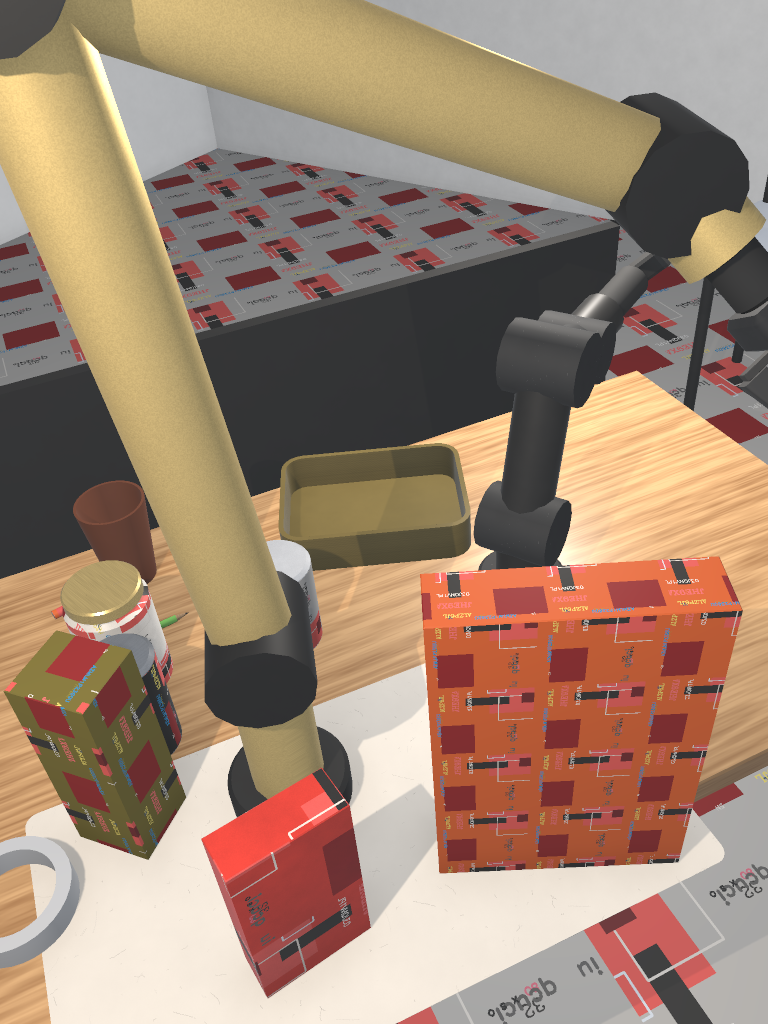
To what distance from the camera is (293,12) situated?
0.437 metres

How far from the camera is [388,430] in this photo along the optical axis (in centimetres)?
131.0

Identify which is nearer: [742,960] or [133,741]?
[133,741]

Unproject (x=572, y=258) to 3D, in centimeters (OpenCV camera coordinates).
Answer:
(26.6, -35.7, 127.4)

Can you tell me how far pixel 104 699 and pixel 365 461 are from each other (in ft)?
1.794

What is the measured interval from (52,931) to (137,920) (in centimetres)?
6.6

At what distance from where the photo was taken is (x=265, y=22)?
432 millimetres

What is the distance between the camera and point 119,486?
102.7 centimetres

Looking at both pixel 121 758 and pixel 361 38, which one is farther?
pixel 121 758

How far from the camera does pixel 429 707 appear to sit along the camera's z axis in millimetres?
611

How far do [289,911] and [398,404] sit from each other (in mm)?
791

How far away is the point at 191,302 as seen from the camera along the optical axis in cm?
311.5

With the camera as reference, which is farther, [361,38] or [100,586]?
[100,586]

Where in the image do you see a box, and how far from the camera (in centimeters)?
(572, 709), 61.4 centimeters

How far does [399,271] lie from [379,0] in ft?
3.760

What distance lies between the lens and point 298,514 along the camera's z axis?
1124mm

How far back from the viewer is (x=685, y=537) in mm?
1045

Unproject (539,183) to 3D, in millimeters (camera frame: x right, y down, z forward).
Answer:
(97, -205, 563)
